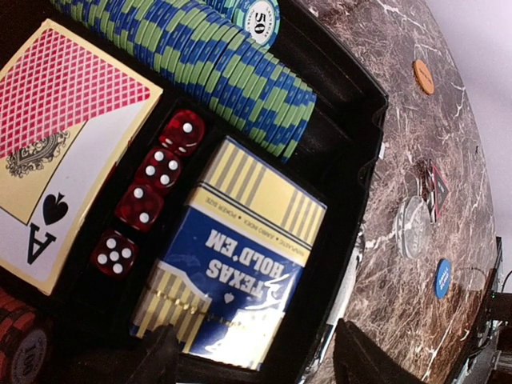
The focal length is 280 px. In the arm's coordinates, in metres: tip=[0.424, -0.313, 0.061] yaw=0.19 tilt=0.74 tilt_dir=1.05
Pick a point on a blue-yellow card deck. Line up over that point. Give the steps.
Blue-yellow card deck: at (225, 279)
Where the gripper would land: (232, 324)
Error right in the image ~ -0.003 m
Error up in the image ~ 0.020 m
Image right, in the arm's axes = (cos(yaw), sin(yaw)) = (cos(0.19), sin(0.19)) = (0.982, 0.189)
Image up, in the arm's axes = (-sin(yaw), cos(yaw)) = (-0.189, 0.982)
Move = error right * image right + error up * image up = -0.003 * (0.982, 0.189) + 0.020 * (-0.189, 0.982) = (-0.007, 0.019) m
New position = tip + move = (0.424, -0.313) + (-0.007, 0.019) = (0.417, -0.294) m
Length of the move = sqrt((-0.007)**2 + 0.019**2) = 0.02025 m
Lined up already (within 0.02 m)? 0.02025 >= 0.02, so no
